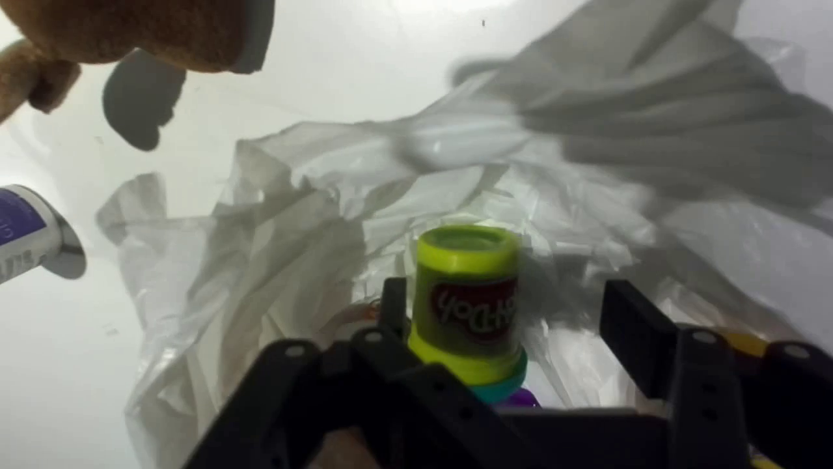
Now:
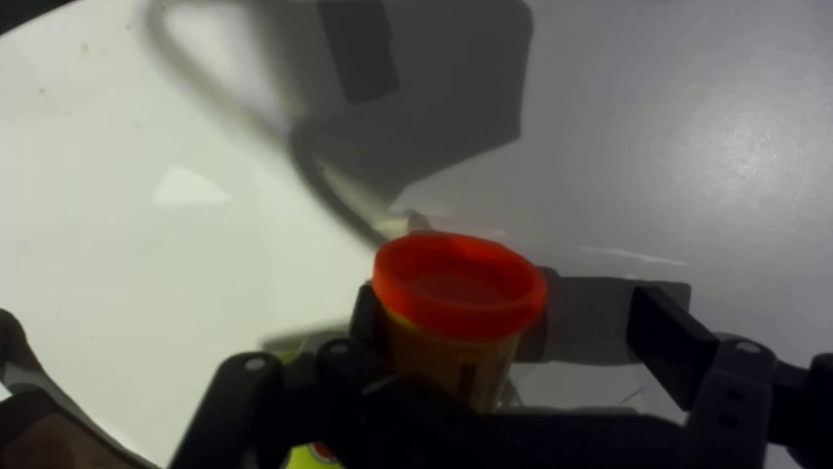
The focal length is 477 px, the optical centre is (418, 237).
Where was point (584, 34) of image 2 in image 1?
out of view
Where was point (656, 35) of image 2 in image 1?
out of view
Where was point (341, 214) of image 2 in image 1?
out of view
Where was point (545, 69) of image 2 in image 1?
out of view
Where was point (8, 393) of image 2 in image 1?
out of view
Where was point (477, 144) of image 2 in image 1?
out of view
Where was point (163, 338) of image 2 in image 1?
out of view
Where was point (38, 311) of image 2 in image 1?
out of view
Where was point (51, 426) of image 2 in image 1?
out of view
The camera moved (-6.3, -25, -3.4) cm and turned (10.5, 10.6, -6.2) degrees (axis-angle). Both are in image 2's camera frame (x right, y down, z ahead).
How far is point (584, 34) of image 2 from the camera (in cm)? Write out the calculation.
In image 1: out of view, so can't triangulate
Depth by eye ≈ 14.5 cm
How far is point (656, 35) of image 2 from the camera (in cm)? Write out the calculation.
In image 1: out of view, so can't triangulate
Depth by eye ≈ 14.3 cm
